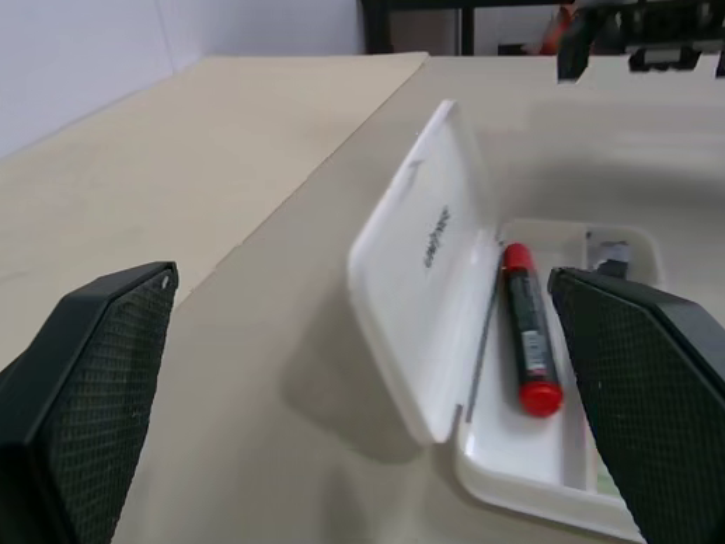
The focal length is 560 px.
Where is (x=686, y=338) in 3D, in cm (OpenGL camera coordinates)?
(4.0, -0.8, -7.1)

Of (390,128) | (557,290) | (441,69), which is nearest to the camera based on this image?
(557,290)

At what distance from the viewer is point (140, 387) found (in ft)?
0.270

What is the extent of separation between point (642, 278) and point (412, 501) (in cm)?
18.0

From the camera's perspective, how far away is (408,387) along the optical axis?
0.662ft

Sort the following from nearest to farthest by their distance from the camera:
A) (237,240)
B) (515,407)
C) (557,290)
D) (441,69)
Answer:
1. (557,290)
2. (515,407)
3. (237,240)
4. (441,69)

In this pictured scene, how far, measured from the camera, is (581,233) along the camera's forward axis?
338mm

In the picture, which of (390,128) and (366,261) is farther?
(390,128)

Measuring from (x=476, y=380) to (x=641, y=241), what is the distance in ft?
0.498

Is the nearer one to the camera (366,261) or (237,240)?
(366,261)

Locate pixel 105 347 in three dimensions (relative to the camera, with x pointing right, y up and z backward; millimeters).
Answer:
(-33, -10, -70)

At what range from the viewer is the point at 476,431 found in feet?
0.749

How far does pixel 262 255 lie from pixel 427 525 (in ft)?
0.699

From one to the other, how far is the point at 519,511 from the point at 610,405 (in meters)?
0.132

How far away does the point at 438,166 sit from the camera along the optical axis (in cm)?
27.7

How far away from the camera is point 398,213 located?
0.221m

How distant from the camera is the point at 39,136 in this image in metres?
0.626

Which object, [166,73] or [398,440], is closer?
[398,440]

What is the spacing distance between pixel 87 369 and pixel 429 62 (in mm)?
754

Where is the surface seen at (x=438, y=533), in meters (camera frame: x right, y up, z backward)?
(0.026, -0.090, -0.194)

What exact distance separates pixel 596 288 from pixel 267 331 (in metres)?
0.223

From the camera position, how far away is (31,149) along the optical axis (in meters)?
0.587

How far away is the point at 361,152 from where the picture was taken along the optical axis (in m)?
0.495
